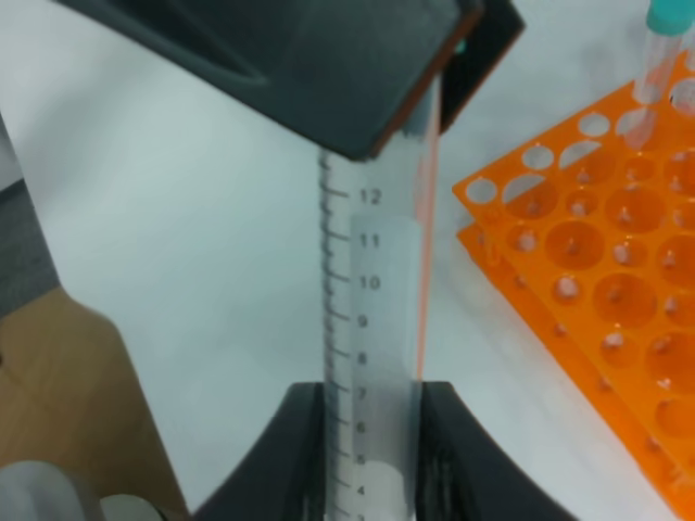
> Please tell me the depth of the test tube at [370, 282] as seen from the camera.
Approximately 103 millimetres
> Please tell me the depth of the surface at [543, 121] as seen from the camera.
Approximately 415 millimetres
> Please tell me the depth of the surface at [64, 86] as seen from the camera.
Approximately 510 millimetres
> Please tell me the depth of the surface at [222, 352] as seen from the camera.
Approximately 380 millimetres
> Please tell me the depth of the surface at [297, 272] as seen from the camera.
Approximately 395 millimetres
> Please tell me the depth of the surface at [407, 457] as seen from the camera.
Approximately 113 millimetres
